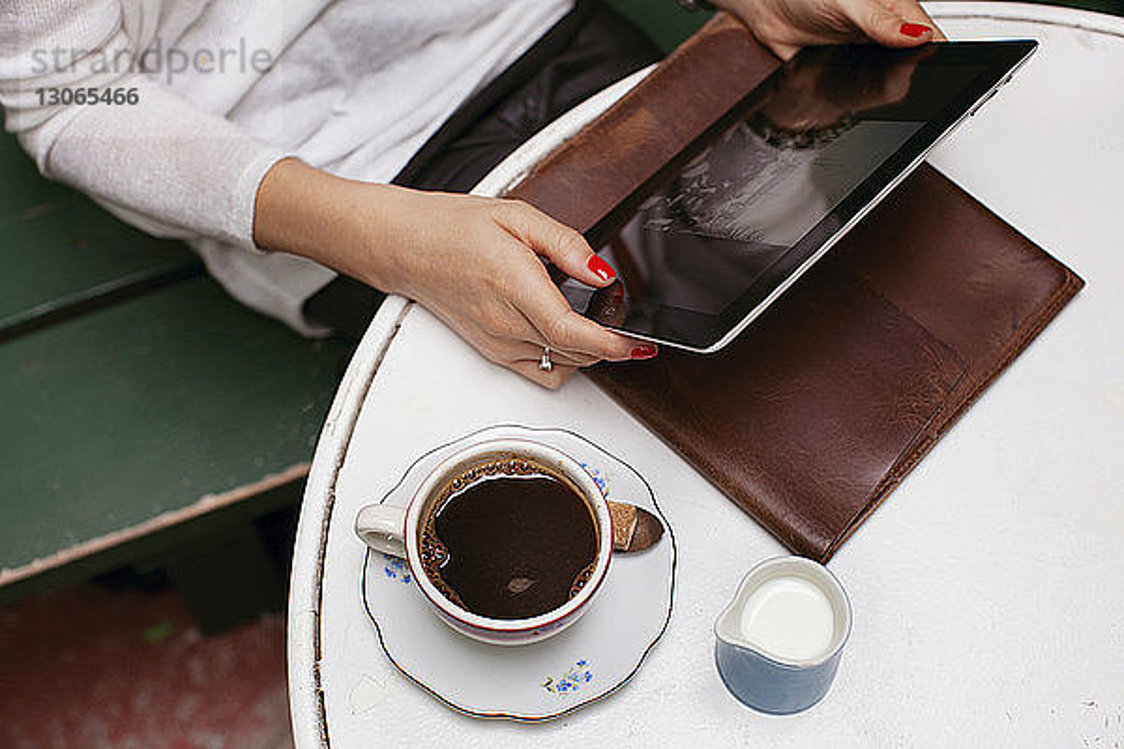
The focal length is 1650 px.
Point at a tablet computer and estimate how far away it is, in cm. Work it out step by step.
Location: (782, 186)
Endpoints: (591, 317), (1021, 40)
Apparent size = sqrt((1021 - 591)^2 + (317 - 40)^2) = 511 px
Real size: about 24.6 cm
Distance = focal length * real size / apparent size = 1650 * 24.6 / 511 = 79.4 cm
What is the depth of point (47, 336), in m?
1.06
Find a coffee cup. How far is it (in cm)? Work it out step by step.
Location: (501, 540)
Endpoints: (356, 525), (611, 553)
Apparent size = sqrt((611 - 356)^2 + (553 - 525)^2) = 257 px
Real size: about 11.2 cm
Distance = focal length * real size / apparent size = 1650 * 11.2 / 257 = 71.9 cm
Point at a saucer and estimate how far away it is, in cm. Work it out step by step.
Location: (542, 661)
Endpoints: (388, 654), (673, 564)
Apparent size = sqrt((673 - 388)^2 + (654 - 564)^2) = 299 px
Real size: about 13.4 cm
Distance = focal length * real size / apparent size = 1650 * 13.4 / 299 = 73.9 cm
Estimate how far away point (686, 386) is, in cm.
80.1
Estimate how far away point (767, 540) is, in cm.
77.2
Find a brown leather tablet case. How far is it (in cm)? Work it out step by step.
Location: (827, 330)
Endpoints: (602, 117), (939, 437)
Apparent size = sqrt((939 - 602)^2 + (437 - 117)^2) = 465 px
Real size: about 22.8 cm
Distance = focal length * real size / apparent size = 1650 * 22.8 / 465 = 80.9 cm
